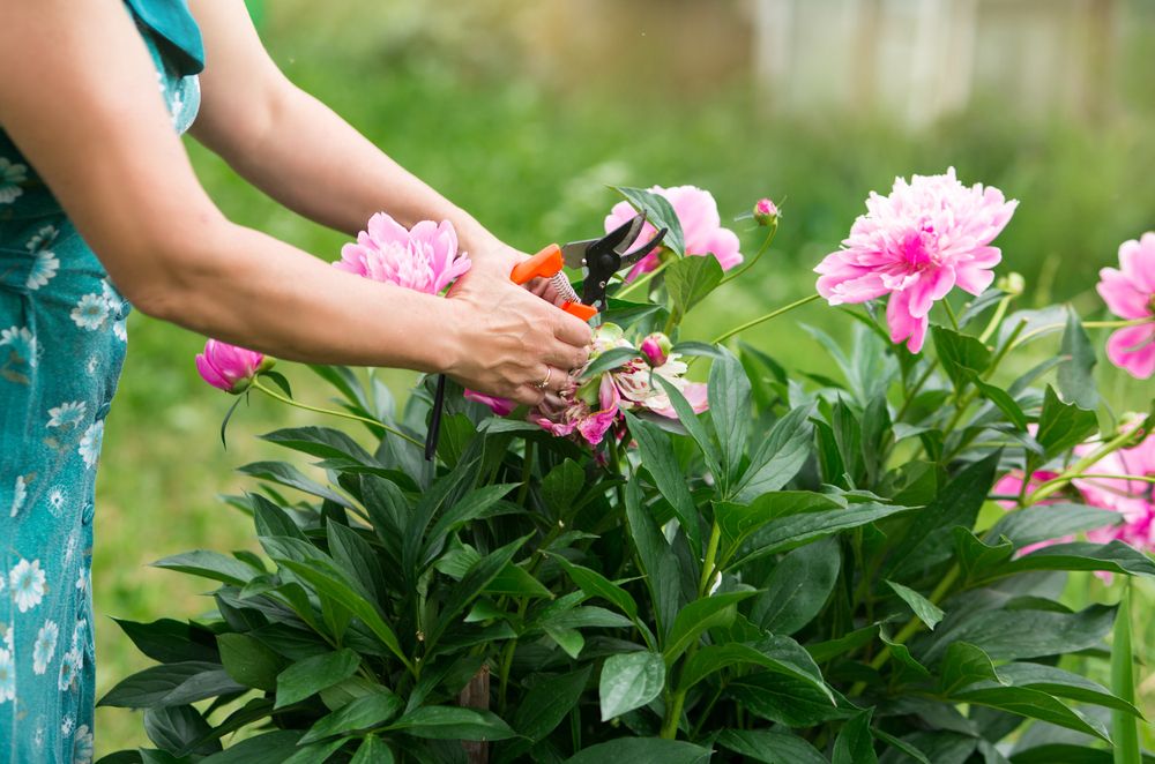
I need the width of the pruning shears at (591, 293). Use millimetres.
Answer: I'd put it at 56 mm.
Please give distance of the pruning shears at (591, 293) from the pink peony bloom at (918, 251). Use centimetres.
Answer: approx 21.6 cm
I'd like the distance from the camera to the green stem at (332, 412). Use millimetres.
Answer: It's roughly 1386 mm from the lens.
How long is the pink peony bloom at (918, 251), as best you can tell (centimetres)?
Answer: Around 13.7 cm long.
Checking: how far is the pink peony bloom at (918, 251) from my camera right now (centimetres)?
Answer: 134.5 cm, roughly.
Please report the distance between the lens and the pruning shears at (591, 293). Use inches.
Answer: About 54.4 in from the camera.
